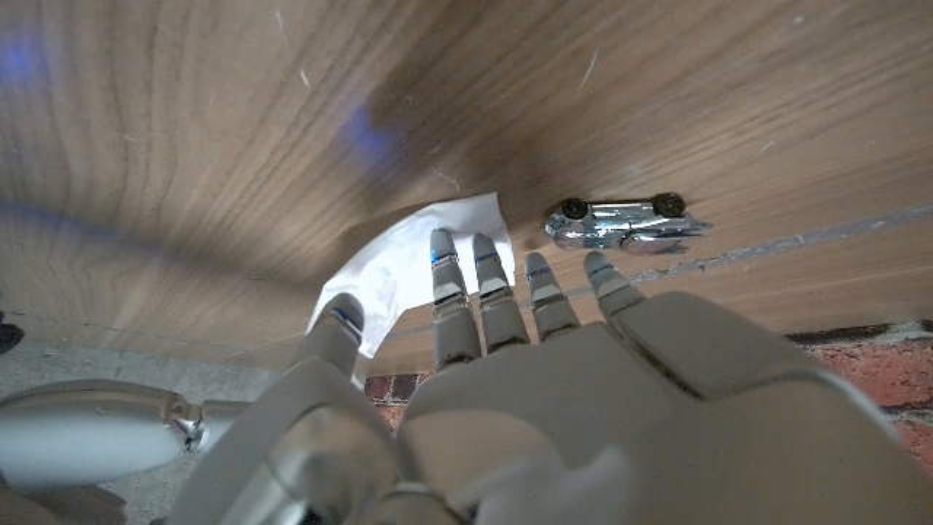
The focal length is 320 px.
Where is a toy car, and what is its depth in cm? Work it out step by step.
Location: (624, 220)
Endpoints: (626, 200), (629, 251)
Apparent span = sqrt((629 - 626)^2 + (251 - 200)^2) = 51 px
Real span: about 2.5 cm
Distance from the camera = focal length * real span / apparent span = 320 * 2.5 / 51 = 15.7 cm
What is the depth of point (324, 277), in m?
0.27
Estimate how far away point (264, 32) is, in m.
0.10
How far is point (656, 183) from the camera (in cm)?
15.4
